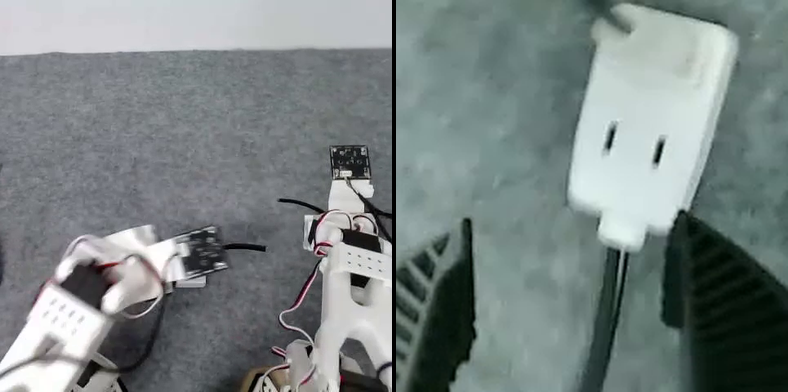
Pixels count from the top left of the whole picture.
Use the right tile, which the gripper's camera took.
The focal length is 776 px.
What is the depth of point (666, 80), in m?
0.189
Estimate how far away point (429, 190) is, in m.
0.234
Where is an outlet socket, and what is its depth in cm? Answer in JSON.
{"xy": [652, 134], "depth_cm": 19.0}
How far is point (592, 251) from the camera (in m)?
0.215
